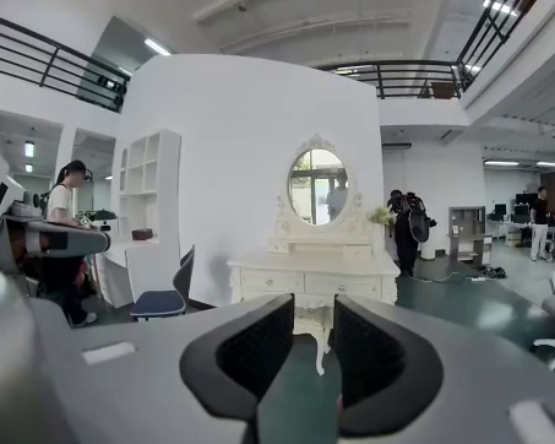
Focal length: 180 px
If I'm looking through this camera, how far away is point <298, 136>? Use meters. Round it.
1.39 m.
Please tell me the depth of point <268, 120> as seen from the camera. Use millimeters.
1477 mm.
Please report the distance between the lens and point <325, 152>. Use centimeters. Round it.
134 cm.
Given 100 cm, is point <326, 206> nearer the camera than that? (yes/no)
No.
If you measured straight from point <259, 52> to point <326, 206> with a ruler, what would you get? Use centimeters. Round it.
558 cm.
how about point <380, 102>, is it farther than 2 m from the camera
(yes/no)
Yes.
